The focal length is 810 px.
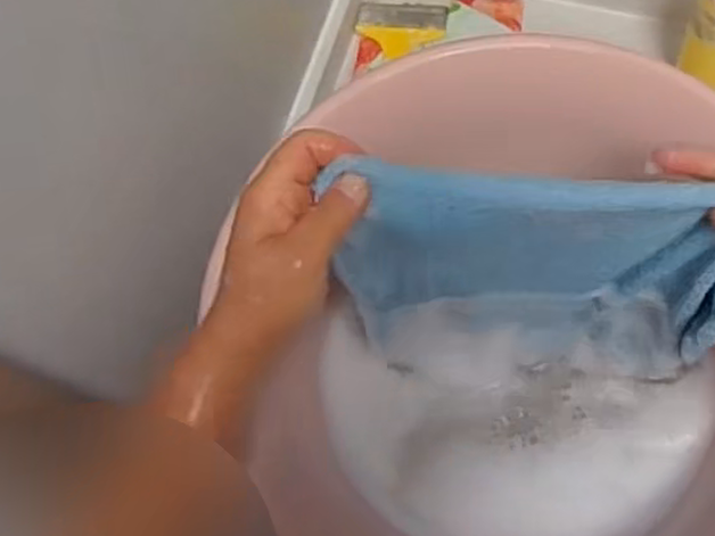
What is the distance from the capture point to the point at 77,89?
493 mm

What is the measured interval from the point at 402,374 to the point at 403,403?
0.023 metres

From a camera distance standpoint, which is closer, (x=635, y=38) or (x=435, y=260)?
(x=435, y=260)

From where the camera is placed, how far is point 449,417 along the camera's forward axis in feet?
2.126

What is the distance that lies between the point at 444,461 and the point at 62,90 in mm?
377

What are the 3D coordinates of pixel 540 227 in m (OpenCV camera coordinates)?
(0.099, -0.022, 0.423)

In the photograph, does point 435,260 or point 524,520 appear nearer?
point 435,260

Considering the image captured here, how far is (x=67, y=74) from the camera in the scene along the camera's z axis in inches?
19.01

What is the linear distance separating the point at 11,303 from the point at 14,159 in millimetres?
78

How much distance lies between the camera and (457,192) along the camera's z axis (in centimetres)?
40.4

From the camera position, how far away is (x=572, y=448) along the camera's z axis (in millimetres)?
627

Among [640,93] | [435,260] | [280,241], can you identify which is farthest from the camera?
[640,93]

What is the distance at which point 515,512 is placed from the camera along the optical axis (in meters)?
0.624

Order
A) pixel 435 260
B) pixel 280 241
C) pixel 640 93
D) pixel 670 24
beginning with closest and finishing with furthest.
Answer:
pixel 280 241 → pixel 435 260 → pixel 640 93 → pixel 670 24

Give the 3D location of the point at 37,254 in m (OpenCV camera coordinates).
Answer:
(-0.173, -0.007, 0.488)

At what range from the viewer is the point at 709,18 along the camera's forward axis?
0.632 meters

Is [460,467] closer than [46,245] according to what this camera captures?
No

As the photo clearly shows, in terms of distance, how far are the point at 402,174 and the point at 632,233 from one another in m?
0.132

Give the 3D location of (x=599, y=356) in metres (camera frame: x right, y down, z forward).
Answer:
(0.201, 0.074, 0.643)

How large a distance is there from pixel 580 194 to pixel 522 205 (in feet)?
0.102

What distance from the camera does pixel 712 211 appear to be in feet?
1.287

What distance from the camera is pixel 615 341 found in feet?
2.015

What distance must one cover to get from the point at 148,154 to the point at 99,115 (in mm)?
56
